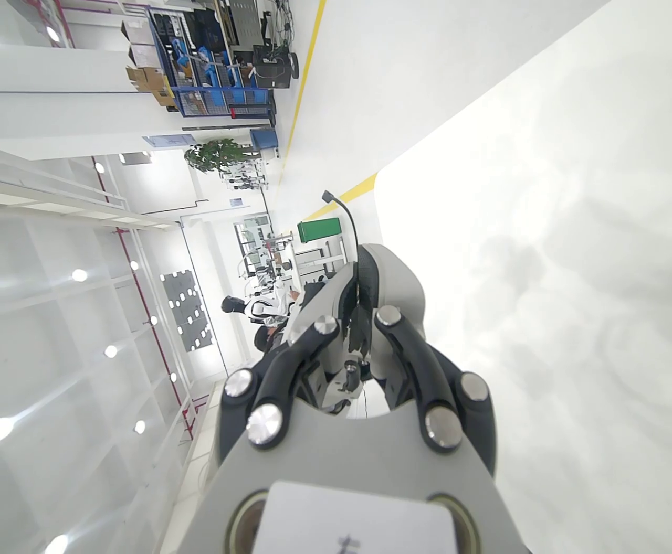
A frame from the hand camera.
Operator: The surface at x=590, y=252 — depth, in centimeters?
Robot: Approximately 18 cm.
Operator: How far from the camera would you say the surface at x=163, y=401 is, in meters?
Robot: Approximately 5.57 m.
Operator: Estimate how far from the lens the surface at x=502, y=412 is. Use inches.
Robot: Approximately 12 in.
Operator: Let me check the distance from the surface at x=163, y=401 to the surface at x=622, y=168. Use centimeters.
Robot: Approximately 800 cm.
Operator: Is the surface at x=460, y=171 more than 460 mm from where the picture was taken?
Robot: No.
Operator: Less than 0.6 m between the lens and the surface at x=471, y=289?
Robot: Yes.
